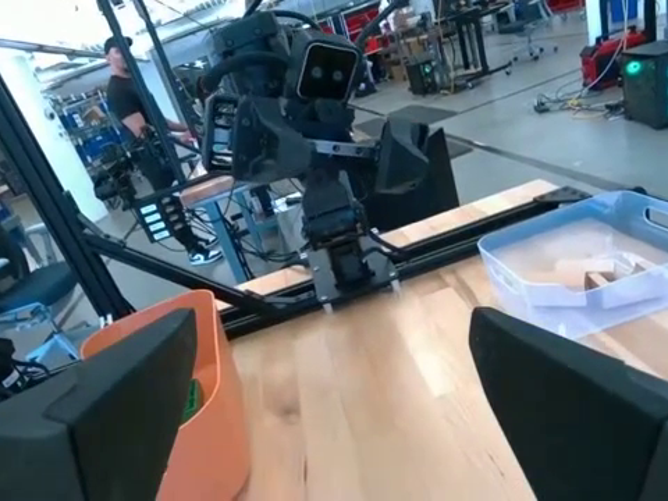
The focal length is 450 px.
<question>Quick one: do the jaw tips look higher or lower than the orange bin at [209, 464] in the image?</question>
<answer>higher</answer>
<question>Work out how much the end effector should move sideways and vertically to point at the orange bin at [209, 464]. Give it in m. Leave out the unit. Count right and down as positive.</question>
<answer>[-0.087, 0.257]</answer>
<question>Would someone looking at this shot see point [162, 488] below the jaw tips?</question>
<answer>yes</answer>
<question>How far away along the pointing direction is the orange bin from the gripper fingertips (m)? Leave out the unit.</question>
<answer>0.201</answer>
